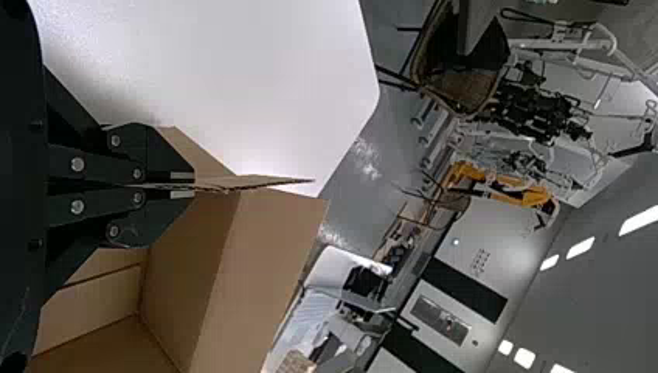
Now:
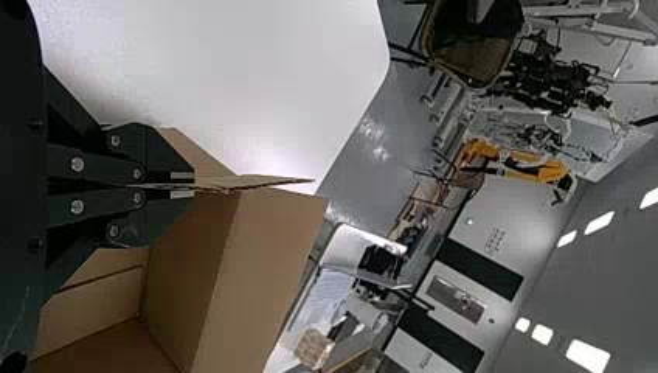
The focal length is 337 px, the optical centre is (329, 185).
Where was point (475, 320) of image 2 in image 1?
[459, 342]
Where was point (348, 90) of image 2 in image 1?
[338, 122]
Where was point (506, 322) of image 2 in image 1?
[490, 344]
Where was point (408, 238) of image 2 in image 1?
[395, 257]
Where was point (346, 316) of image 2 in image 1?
[329, 337]
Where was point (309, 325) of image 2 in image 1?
[291, 346]
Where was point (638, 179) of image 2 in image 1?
[617, 207]
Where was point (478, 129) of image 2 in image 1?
[466, 152]
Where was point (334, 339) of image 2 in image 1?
[315, 361]
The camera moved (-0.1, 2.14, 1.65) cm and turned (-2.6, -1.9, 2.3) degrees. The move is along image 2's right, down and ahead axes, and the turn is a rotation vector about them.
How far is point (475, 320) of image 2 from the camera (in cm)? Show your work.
Same point in image 1: (459, 342)
Lens distortion: small
With the camera's turn undone = (459, 342) rotated by (2.6, 1.9, -2.3) degrees = (475, 320)
Shift in x = 475 - 475 = 0 px, too small to triangulate
Depth by eye ≈ 863.7 cm
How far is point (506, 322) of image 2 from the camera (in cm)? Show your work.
Same point in image 1: (490, 344)
Lens distortion: small
With the camera's turn undone = (490, 344) rotated by (2.6, 1.9, -2.3) degrees = (507, 321)
Shift in x = 507 - 506 = 1 px, too small to triangulate
Depth by eye ≈ 830.2 cm
